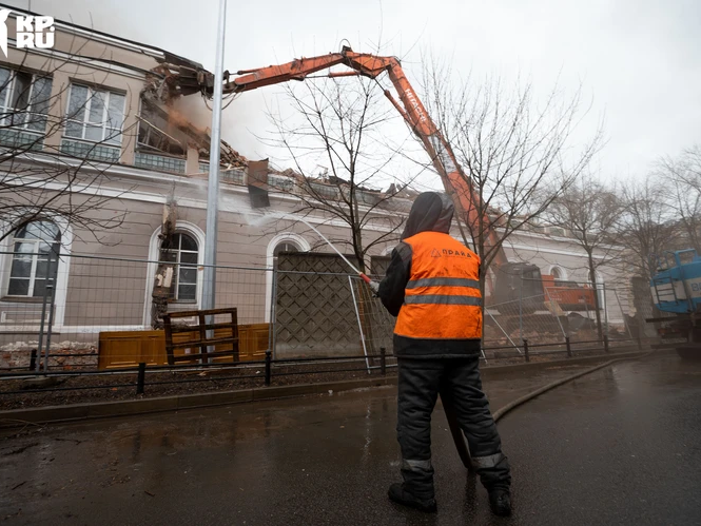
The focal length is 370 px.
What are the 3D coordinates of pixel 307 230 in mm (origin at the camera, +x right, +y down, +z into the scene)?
(-1540, -1163, 13035)

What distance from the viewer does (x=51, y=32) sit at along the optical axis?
7.84m

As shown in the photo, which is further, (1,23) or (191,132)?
(191,132)

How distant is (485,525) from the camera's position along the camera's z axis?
2.00 meters

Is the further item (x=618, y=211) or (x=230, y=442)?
(x=618, y=211)

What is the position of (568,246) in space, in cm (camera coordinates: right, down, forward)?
(1153, -90, 1959)

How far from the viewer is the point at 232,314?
6.67m

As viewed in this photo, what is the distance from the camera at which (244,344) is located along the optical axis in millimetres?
7219

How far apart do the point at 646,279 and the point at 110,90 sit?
1947 cm

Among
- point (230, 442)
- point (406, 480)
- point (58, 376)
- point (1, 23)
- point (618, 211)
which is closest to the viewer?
point (406, 480)

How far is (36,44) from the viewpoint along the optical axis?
23.8 feet

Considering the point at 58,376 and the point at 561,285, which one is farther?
the point at 561,285

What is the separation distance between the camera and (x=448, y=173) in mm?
9119

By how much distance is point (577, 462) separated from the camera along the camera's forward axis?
9.41 ft

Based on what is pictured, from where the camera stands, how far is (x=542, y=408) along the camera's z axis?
4.67 meters

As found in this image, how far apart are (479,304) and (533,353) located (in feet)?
27.4

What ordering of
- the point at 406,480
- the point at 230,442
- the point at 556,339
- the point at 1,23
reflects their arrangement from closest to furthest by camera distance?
the point at 406,480, the point at 230,442, the point at 1,23, the point at 556,339

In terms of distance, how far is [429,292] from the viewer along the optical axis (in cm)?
234

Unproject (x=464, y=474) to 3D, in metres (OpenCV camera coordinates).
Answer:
(0.83, 1.54, 2.69)

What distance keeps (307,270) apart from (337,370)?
2.73 m

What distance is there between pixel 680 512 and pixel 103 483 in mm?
3699

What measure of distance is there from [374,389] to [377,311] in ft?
7.73

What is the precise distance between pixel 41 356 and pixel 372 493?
19.8 ft
